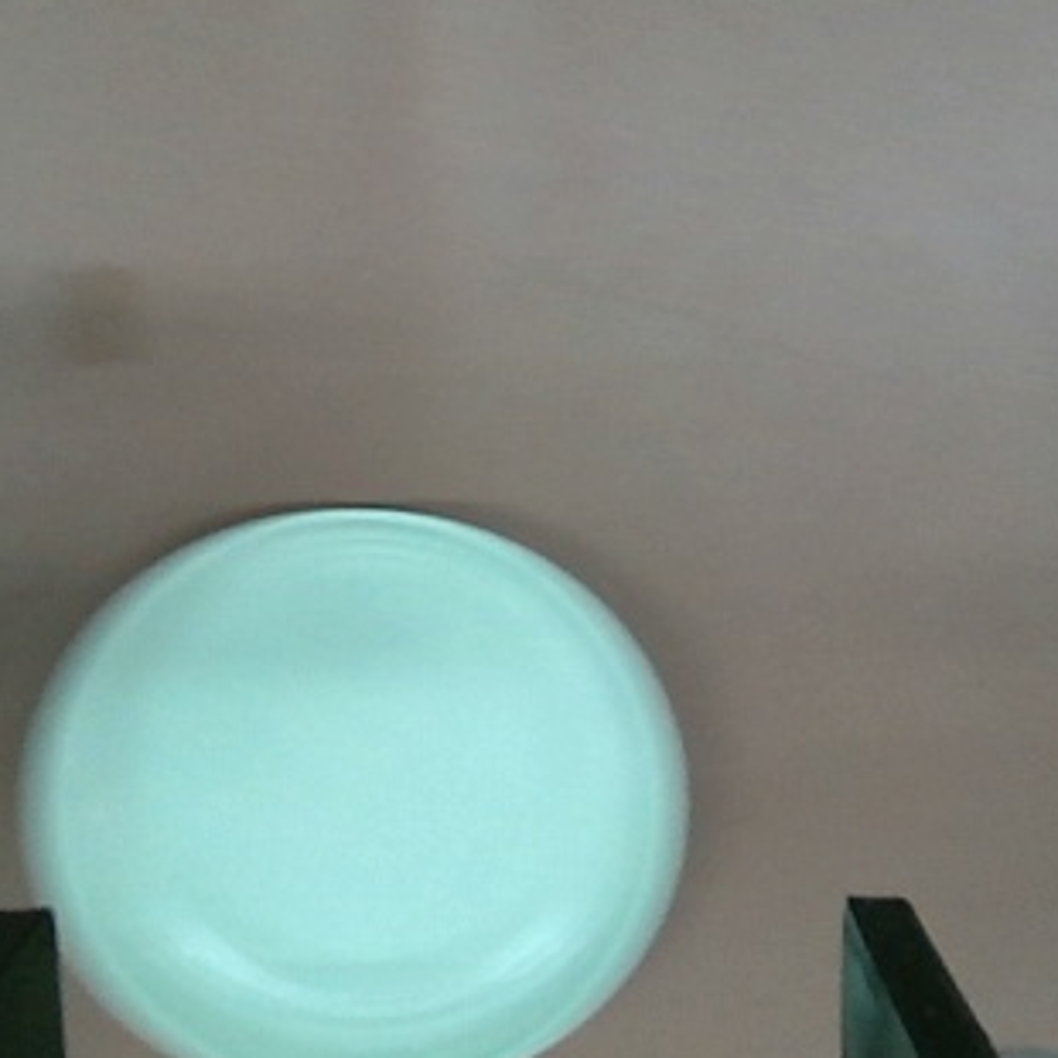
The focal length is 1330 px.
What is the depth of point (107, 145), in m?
0.403
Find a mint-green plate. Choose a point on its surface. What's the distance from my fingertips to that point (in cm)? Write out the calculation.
Where the fingertips would meet: at (460, 934), depth ≈ 16.4 cm
Mint-green plate: at (353, 762), depth ≈ 43.1 cm
Ahead = object depth - fingertip depth = 43.1 - 16.4 = 26.7 cm
Right of the fingertips ≈ -5.2 cm
Down from the fingertips ≈ 4.5 cm
Total distance = sqrt(ahead^2 + right^2 + down^2) = sqrt(26.7^2 + (-5.2)^2 + 4.5^2) = 27.6 cm
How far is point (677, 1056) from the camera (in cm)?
46.5
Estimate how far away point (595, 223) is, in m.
0.417
